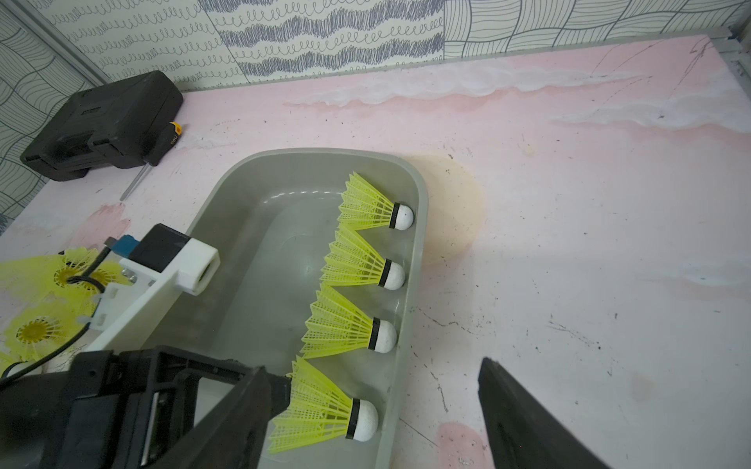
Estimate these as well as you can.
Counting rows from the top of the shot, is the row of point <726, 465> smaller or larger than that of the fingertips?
larger
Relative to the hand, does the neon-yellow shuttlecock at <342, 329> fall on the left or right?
left
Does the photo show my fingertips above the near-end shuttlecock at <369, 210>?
no
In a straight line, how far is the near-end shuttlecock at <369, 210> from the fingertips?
19 cm
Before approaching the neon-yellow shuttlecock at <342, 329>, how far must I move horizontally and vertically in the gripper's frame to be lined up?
left by 3 cm and down by 8 cm
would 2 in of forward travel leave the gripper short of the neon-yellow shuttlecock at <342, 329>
yes
